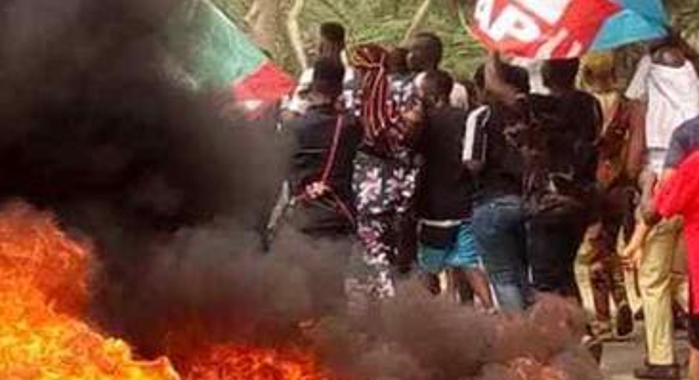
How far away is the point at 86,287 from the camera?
19.7 ft

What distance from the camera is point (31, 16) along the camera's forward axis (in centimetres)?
605

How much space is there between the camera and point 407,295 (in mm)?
6749

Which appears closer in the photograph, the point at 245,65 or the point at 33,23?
the point at 33,23

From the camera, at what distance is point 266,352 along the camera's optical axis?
6313mm

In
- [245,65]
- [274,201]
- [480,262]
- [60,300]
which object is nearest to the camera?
[60,300]

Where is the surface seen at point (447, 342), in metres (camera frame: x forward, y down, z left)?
(6.47, 0.51, -0.33)

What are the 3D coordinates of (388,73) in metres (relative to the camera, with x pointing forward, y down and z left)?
(11.00, -0.66, -0.22)

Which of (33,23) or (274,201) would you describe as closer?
(33,23)

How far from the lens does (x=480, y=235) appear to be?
11.2m

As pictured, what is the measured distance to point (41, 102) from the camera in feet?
20.5

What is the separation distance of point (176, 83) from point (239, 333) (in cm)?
100

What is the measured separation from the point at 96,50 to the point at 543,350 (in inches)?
70.8

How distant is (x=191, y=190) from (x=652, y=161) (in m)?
4.85

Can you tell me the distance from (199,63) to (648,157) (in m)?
4.53

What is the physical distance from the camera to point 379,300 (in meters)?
6.74

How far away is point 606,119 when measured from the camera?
37.5 ft

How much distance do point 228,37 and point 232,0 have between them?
21.8 metres

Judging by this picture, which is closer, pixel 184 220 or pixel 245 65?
pixel 184 220

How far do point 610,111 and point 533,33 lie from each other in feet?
4.60

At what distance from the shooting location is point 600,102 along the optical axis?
1152cm

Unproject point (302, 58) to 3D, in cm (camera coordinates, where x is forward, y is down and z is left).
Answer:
(3310, -224, 80)

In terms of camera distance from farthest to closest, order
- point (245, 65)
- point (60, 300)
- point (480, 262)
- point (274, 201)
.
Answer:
point (480, 262) > point (245, 65) > point (274, 201) > point (60, 300)
